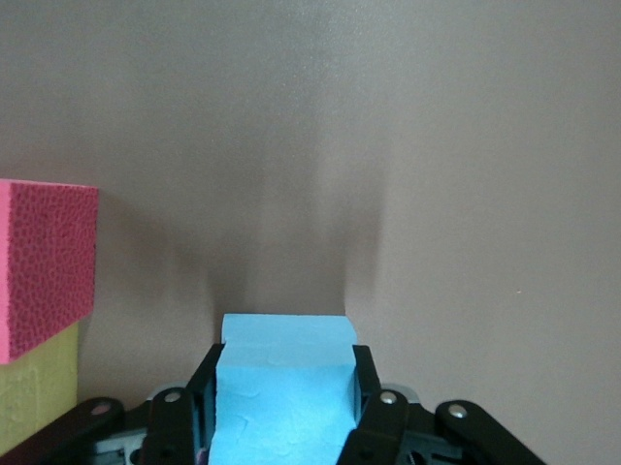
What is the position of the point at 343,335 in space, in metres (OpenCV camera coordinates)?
(0.013, 0.042, 0.160)

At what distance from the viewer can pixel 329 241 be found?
18.7 cm

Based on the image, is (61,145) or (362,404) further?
(61,145)

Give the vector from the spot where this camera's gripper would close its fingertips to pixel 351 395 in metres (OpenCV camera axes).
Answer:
(0.024, -0.006, -0.032)

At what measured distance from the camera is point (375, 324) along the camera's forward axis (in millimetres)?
194

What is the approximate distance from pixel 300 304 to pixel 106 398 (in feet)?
0.32

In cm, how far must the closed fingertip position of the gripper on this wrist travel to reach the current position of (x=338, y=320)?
3.6

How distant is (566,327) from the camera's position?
0.20 m

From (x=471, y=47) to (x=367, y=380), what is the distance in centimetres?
16.4

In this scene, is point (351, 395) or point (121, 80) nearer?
point (351, 395)

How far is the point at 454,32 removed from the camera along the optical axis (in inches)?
7.17

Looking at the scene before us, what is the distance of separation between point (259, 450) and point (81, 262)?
0.363 ft

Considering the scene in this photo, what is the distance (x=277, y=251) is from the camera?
185 mm

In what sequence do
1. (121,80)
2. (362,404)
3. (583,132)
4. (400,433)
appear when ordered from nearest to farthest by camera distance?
1. (400,433)
2. (362,404)
3. (121,80)
4. (583,132)

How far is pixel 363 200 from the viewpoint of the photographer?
0.611 ft

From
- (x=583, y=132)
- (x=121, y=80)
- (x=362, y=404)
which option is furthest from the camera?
(x=583, y=132)

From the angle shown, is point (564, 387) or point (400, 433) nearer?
point (400, 433)

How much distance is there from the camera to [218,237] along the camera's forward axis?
0.18 meters

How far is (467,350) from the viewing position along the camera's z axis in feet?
0.66

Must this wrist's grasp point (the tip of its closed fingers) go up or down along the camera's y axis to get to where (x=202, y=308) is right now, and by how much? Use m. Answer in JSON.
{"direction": "up", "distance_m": 0.027}

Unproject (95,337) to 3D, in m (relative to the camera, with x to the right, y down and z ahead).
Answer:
(-0.106, 0.049, 0.181)

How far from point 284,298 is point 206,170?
0.239 feet

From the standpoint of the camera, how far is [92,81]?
0.17 meters

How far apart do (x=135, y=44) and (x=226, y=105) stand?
0.05m

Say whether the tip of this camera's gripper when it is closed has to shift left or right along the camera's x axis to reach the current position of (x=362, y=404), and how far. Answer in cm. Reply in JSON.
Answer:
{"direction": "right", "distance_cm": 2.6}

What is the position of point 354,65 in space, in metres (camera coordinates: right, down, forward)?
(0.020, -0.082, 0.179)

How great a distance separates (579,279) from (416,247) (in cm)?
9.4
